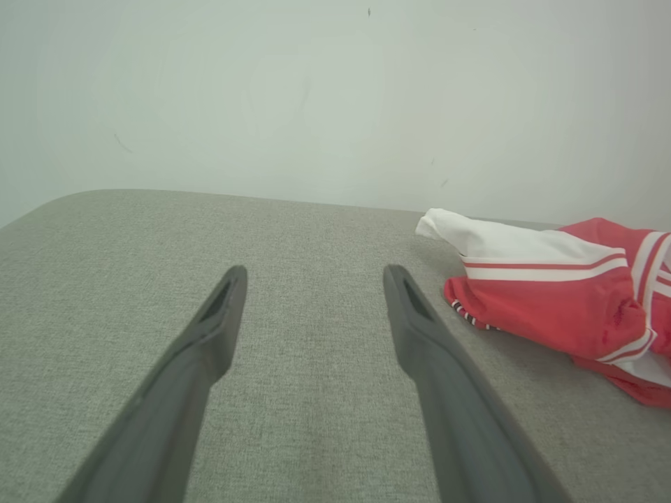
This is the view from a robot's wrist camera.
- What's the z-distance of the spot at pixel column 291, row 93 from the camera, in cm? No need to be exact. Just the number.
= 57
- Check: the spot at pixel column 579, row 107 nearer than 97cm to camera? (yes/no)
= yes
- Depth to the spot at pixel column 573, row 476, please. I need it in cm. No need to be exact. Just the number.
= 19
